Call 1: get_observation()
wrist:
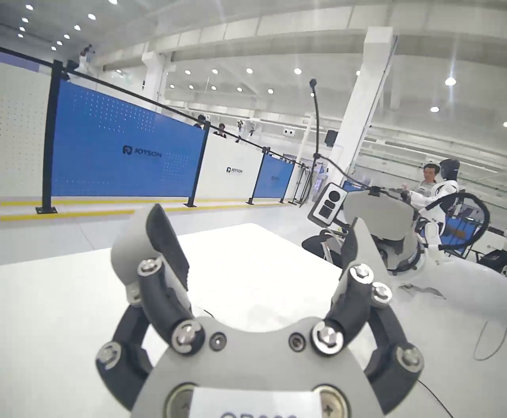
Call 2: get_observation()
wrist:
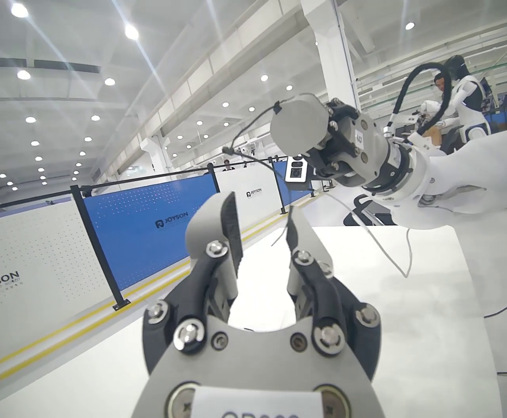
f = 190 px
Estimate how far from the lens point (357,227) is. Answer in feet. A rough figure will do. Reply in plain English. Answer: Point (357,227) sits about 2 feet away.
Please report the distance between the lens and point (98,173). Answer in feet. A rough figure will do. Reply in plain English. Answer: 21 feet from the camera.
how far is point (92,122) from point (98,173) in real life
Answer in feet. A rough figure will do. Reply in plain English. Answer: The distance is about 7 feet.
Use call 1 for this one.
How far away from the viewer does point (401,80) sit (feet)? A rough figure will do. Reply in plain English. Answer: Roughly 15 feet from the viewpoint.
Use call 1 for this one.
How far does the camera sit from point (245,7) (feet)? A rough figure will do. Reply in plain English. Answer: 13 feet, roughly.
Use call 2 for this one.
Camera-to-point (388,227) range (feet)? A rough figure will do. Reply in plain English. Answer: The camera is 2 feet from point (388,227).
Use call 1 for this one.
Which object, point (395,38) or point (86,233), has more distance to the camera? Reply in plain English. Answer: My answer is point (395,38).
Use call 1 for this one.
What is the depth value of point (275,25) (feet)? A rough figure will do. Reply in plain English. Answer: Approximately 14 feet.
